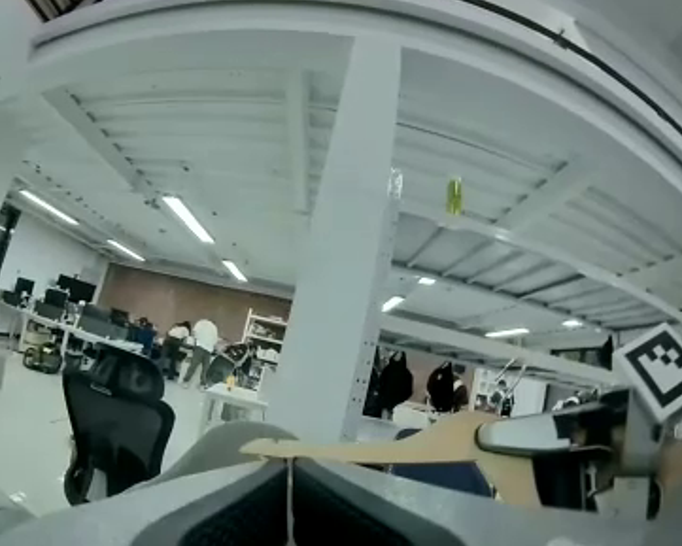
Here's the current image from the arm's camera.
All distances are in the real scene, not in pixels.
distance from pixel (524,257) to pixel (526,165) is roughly 4.3 ft
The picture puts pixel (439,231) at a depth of 3.8 ft.
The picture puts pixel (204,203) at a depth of 11.6 ft.
